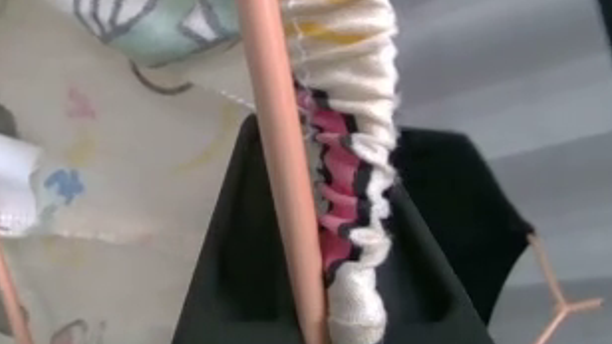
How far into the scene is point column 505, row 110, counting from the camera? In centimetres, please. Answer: about 103.4 cm
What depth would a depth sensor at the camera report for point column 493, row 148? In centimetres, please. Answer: about 104.1 cm
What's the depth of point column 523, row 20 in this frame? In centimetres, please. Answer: about 102.2 cm
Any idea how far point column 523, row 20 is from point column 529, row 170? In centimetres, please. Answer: about 23.1 cm
